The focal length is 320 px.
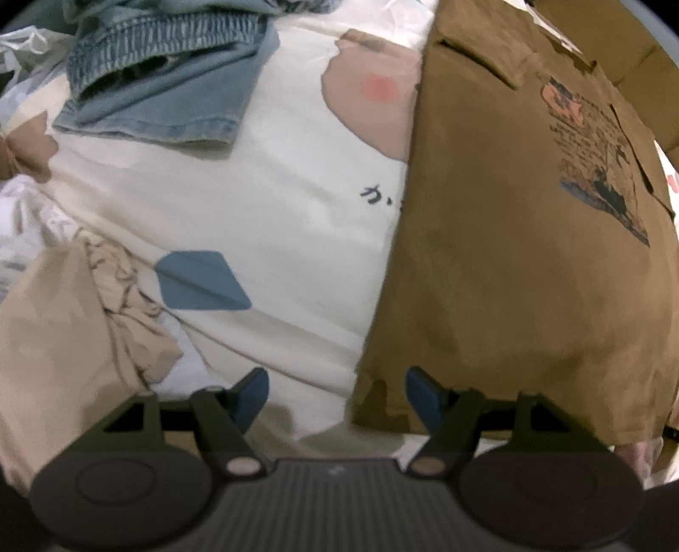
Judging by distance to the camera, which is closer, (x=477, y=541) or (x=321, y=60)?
(x=477, y=541)

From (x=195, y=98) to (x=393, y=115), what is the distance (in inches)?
6.56

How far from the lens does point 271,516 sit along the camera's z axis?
0.044 meters

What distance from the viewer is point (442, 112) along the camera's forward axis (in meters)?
0.236

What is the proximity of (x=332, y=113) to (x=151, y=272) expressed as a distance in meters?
0.185

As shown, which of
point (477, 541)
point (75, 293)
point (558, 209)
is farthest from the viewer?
point (558, 209)

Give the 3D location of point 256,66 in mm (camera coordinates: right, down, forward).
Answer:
(-69, -198, 208)

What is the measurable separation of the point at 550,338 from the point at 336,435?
18.1 cm

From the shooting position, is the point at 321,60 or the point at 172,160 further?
the point at 321,60

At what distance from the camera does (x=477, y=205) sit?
8.75 inches

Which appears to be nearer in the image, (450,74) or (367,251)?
(367,251)

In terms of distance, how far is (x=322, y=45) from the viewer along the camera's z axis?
9.53 inches

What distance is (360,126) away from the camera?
0.229m

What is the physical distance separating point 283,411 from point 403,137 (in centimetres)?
22.7

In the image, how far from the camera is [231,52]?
20.3cm

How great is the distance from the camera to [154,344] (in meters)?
0.154

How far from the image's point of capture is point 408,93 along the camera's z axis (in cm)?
24.7

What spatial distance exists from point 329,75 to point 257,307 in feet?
0.715

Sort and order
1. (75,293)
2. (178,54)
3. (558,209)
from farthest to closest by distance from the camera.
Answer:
(558,209), (178,54), (75,293)

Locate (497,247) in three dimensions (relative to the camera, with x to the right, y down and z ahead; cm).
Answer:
(12.3, -4.0, 21.8)

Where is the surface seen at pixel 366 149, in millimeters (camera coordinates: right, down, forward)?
(23, -116, 225)

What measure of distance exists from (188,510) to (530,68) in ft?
1.687

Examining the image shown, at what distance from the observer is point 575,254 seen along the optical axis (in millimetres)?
230
